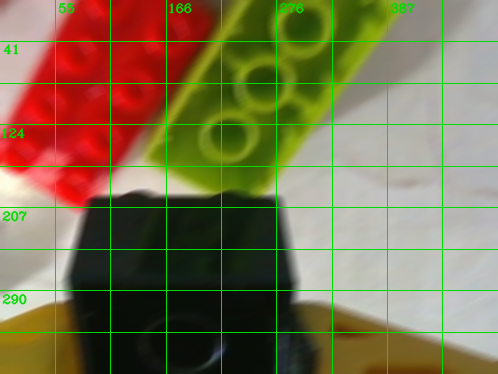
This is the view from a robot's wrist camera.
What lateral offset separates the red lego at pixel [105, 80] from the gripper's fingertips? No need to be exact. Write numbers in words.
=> left by two centimetres
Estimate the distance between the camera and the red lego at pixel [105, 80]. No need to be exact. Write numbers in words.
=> fourteen centimetres
